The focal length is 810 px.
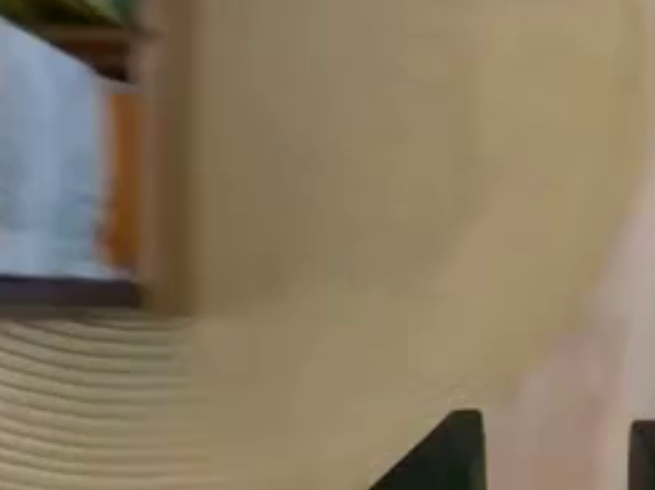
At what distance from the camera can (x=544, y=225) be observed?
0.297 m

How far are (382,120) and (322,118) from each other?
0.022 meters

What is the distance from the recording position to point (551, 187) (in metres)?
0.299

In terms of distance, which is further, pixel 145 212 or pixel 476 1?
pixel 476 1

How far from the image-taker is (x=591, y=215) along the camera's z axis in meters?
0.297

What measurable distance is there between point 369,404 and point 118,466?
88 mm

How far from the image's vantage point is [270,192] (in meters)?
0.302

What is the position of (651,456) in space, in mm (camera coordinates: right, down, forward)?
(38, 25, 89)

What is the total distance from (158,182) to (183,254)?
31 millimetres

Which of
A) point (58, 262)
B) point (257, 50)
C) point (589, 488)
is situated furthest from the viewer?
point (257, 50)

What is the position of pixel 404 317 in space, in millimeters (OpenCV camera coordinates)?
(29, 26, 294)

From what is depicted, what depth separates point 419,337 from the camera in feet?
0.960

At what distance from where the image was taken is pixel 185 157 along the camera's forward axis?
11.28 inches

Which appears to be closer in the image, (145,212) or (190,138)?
(145,212)

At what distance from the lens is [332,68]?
30.7cm

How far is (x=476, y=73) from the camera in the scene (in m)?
0.305

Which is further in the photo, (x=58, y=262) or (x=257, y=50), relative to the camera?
(x=257, y=50)

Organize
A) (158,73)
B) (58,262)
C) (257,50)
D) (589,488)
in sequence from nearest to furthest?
(58,262) → (158,73) → (589,488) → (257,50)

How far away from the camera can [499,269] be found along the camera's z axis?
29.5cm

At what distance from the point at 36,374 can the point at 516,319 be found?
168 millimetres

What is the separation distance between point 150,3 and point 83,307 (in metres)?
0.092

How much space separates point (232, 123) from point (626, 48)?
0.152 m

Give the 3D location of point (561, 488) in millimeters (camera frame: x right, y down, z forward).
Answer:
(86, 90, 284)
